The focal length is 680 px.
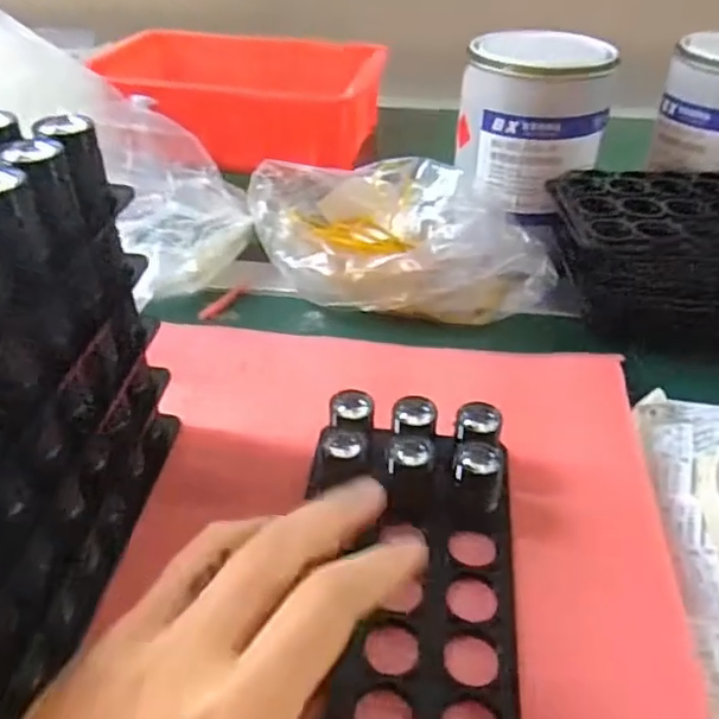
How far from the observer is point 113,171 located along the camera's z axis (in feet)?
1.58

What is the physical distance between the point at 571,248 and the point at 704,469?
0.18 m

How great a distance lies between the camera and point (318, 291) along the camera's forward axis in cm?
47.4

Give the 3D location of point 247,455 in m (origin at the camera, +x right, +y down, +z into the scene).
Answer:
(-0.059, 0.050, 0.353)

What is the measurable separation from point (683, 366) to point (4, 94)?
0.54m

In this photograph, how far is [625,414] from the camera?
377 mm

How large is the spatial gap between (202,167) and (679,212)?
34.7cm

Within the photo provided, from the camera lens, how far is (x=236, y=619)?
18.4cm

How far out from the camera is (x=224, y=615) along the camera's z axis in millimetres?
185

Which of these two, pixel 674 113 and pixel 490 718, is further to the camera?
pixel 674 113

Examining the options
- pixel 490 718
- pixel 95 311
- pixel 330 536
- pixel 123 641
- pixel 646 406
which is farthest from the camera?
pixel 646 406

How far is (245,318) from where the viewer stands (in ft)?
1.56

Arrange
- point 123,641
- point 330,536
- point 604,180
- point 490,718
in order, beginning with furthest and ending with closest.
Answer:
point 604,180 > point 490,718 > point 330,536 > point 123,641

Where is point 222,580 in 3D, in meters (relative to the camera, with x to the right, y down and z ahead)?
(-0.039, 0.063, 0.192)

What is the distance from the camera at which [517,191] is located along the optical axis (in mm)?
480

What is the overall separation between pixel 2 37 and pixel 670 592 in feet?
1.97

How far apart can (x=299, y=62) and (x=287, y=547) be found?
773mm

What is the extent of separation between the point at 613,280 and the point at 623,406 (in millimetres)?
132

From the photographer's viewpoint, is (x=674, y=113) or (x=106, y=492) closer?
(x=106, y=492)

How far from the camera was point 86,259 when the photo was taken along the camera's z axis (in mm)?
274

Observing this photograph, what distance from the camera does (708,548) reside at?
32.4cm

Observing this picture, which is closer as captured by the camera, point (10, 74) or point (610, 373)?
point (610, 373)

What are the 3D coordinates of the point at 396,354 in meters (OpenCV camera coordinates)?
(0.024, -0.003, 0.441)
